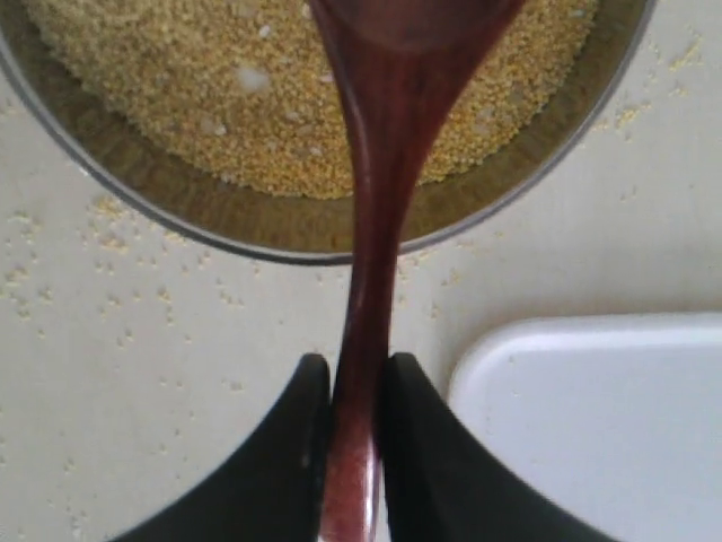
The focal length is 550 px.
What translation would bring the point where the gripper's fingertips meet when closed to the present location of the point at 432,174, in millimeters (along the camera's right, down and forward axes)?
(21, -52, 31)

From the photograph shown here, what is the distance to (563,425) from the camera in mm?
235

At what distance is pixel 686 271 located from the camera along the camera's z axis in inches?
8.58

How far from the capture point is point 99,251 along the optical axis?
7.48 inches

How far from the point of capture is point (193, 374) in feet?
0.688

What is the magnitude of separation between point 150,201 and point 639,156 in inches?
6.57

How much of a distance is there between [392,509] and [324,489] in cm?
1.4

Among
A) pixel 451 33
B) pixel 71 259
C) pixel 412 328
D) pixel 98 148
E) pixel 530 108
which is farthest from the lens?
pixel 412 328

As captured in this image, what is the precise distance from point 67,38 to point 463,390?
17.9 centimetres

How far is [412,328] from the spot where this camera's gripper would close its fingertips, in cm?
9.5

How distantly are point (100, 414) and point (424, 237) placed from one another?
150 millimetres

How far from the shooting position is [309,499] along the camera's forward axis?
0.075 m

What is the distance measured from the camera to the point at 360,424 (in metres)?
0.104

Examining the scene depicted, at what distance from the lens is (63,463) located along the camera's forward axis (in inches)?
8.53

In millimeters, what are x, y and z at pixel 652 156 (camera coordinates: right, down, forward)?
(105, -33, 201)

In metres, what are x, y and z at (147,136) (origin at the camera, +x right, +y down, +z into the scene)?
(-0.050, -0.027, 0.134)

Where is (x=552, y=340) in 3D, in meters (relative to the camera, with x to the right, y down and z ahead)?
(0.076, 0.036, 0.221)

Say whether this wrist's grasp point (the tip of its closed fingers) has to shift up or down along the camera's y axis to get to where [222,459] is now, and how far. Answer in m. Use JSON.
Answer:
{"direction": "down", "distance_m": 0.052}

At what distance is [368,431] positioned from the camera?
0.105m

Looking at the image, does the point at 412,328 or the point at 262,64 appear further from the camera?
the point at 412,328

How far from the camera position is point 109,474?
0.221 metres

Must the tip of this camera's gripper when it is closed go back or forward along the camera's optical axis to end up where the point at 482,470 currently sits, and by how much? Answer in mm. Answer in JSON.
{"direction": "back", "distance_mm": 44}

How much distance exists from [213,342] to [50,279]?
59 millimetres

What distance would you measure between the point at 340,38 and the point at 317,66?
0.159ft

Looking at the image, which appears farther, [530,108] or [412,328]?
[412,328]

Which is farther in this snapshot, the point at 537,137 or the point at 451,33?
the point at 537,137

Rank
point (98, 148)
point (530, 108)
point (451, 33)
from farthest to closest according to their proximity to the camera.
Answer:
point (530, 108) > point (98, 148) > point (451, 33)
